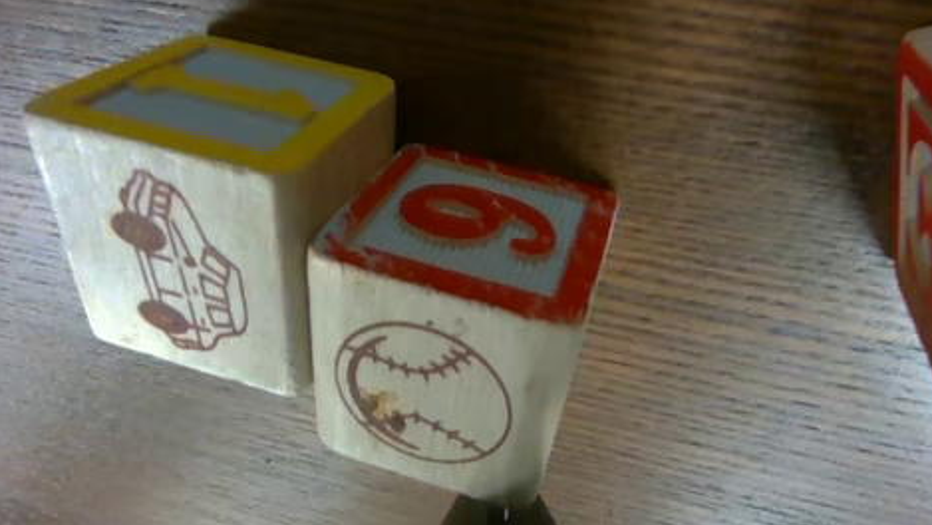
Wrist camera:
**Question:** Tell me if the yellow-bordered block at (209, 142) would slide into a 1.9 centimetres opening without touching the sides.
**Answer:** no

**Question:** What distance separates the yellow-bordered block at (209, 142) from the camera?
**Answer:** 6.4 centimetres

